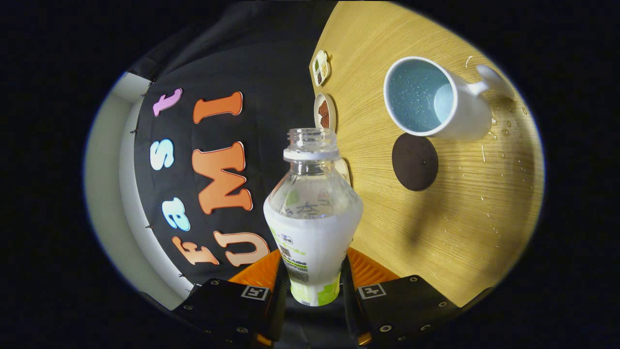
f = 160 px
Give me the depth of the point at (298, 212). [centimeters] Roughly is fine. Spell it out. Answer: eight centimetres
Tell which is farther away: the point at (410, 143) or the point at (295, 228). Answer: the point at (410, 143)
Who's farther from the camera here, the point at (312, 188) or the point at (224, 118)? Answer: the point at (224, 118)
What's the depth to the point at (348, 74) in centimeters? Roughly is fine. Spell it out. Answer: twenty-nine centimetres
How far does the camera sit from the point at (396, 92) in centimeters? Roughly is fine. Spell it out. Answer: twelve centimetres
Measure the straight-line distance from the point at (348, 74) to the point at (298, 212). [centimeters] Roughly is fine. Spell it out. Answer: thirty-nine centimetres
